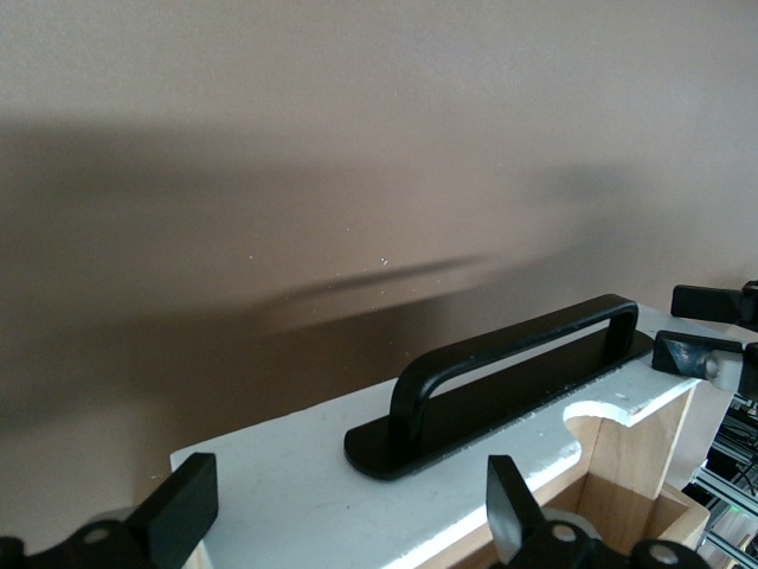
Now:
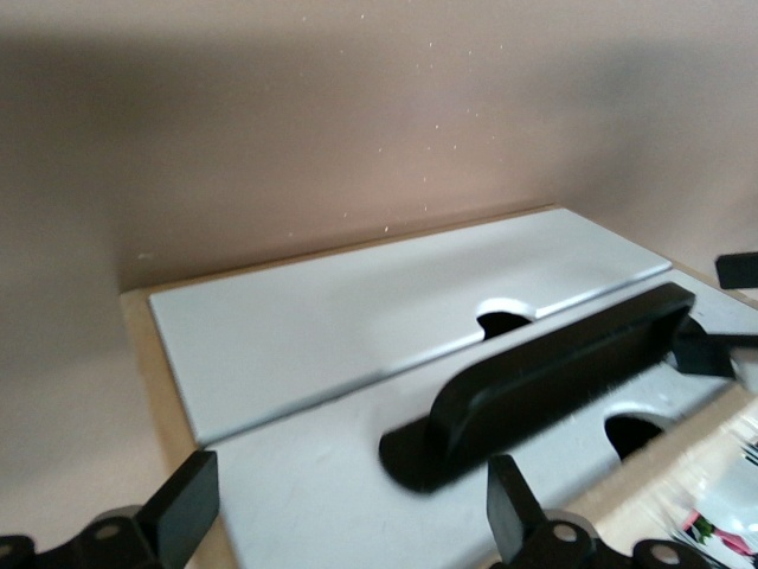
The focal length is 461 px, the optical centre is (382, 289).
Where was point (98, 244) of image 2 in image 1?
[122, 470]
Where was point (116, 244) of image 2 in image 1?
[136, 468]
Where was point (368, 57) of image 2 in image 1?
[335, 308]
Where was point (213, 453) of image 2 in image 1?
on the gripper
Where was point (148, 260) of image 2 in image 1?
[159, 475]
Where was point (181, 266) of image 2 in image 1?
hidden
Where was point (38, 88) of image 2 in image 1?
[96, 375]
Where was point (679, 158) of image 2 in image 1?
hidden
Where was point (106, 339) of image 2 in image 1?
hidden
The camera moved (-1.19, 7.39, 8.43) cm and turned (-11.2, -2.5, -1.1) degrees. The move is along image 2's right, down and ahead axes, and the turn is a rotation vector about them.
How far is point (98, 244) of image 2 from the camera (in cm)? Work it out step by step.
Match in image 1: (122, 470)
Lens distortion: small
With the camera's turn undone = (122, 470) rotated by (11.2, 2.5, 1.1) degrees = (158, 365)
Parallax in y = 365 − 244 = 121 px
Pixels from centre = 365 − 289 = 76 px
Depth = (focal length × move down − pixels from centre × move ahead) ÷ parallax = (461 × 7.39 − 76 × 8.43) ÷ 121 = (3406.79 − 640.68) ÷ 121 = 2766.11 ÷ 121 = 22.9 cm
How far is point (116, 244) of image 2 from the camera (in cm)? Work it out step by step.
Match in image 1: (136, 468)
Lens distortion: small
With the camera's turn undone = (136, 468) rotated by (11.2, 2.5, 1.1) degrees = (171, 364)
Parallax in y = 364 − 244 = 120 px
Pixels from centre = 364 − 289 = 75 px
Depth = (focal length × move down − pixels from centre × move ahead) ÷ parallax = (461 × 7.39 − 75 × 8.43) ÷ 120 = (3406.79 − 632.25) ÷ 120 = 2774.54 ÷ 120 = 23.1 cm
